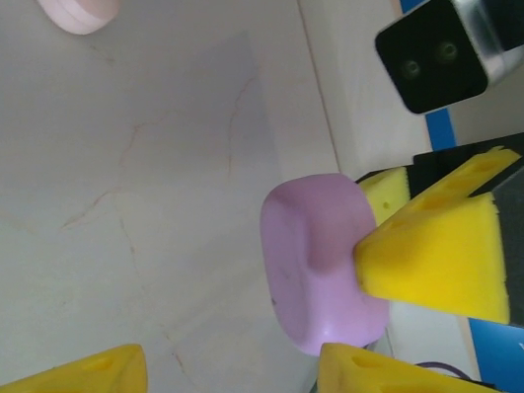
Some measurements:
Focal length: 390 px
- With the gripper at the image centre, which of its sides is less likely to bump the pink case at x=77, y=4, left or right?
- right
- Which half of the picture (right or left) would you mask so that the part of the pink case at x=77, y=4 stays visible?
- right
